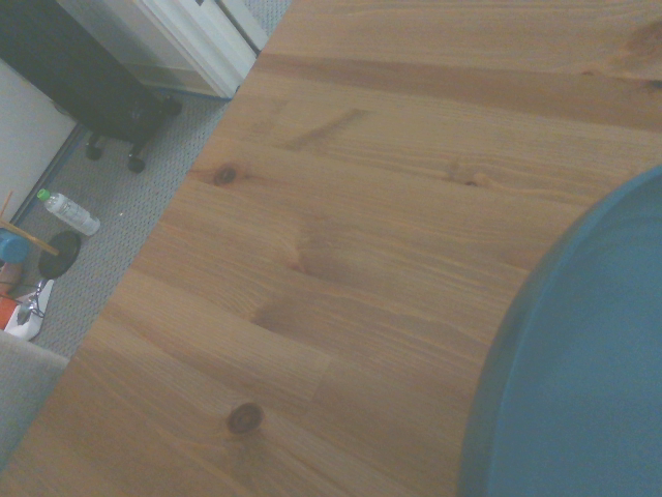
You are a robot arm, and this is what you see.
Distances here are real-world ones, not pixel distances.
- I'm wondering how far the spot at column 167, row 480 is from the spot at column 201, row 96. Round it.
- 174 centimetres.
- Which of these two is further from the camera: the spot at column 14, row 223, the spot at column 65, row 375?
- The spot at column 14, row 223.
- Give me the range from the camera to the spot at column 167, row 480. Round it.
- 42 centimetres.
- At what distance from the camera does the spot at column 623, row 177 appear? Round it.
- 36 centimetres.
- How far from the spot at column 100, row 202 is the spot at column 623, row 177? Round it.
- 186 centimetres.
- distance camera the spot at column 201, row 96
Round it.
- 200 centimetres.
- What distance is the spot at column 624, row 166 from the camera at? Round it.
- 37 centimetres.
